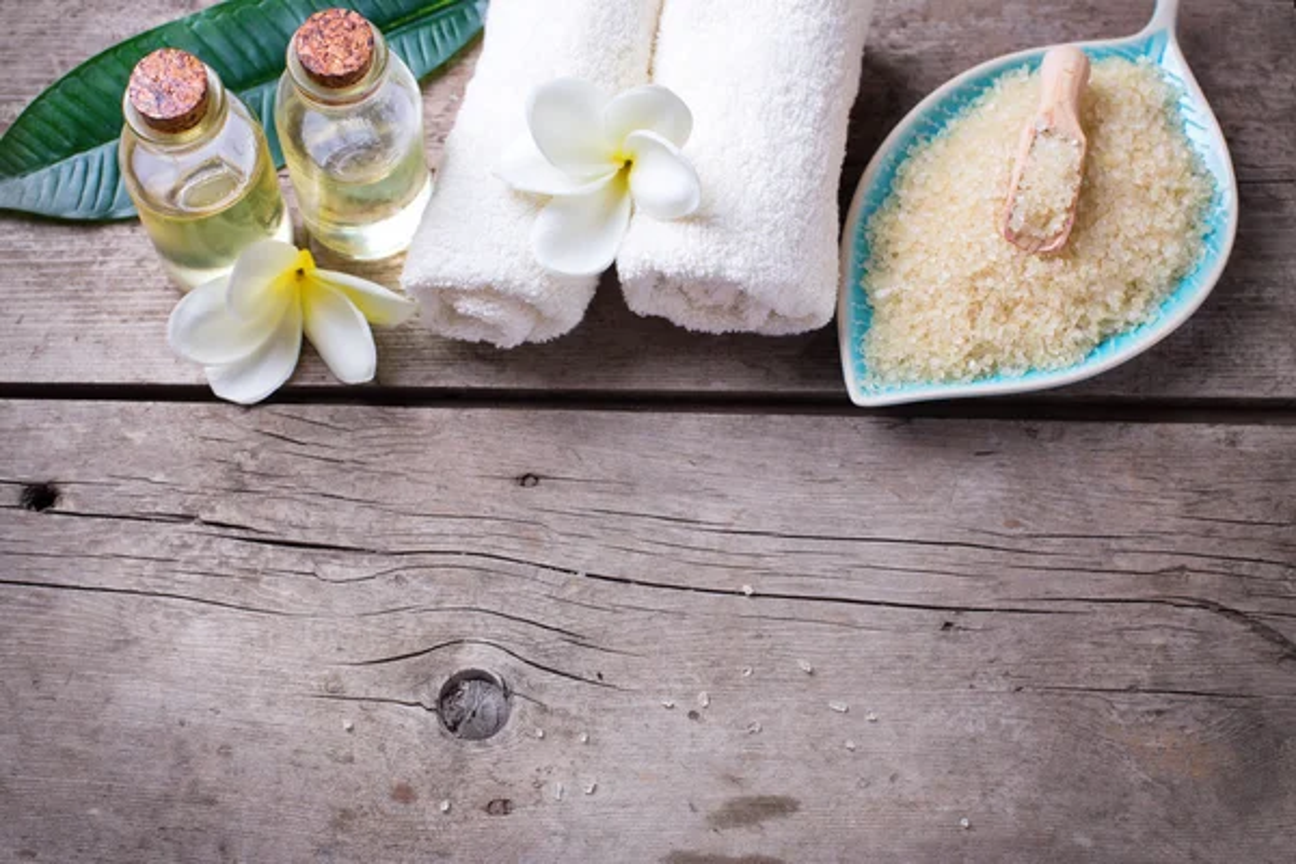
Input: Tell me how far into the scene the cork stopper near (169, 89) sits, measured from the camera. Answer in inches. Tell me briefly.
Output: It's about 20.7 inches away.
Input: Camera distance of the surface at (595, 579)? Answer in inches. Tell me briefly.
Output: It's 23.7 inches away.
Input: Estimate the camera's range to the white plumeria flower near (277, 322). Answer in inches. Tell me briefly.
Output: Depth: 23.5 inches.
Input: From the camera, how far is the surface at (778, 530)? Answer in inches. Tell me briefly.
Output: Close to 23.8 inches.
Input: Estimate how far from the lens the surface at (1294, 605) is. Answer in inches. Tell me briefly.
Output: Looks like 23.5 inches.
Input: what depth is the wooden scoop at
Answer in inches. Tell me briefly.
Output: It's roughly 22.7 inches from the lens.
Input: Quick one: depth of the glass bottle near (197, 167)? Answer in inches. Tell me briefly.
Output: Approximately 22.2 inches.
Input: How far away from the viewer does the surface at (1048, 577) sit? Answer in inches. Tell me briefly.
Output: 23.6 inches.
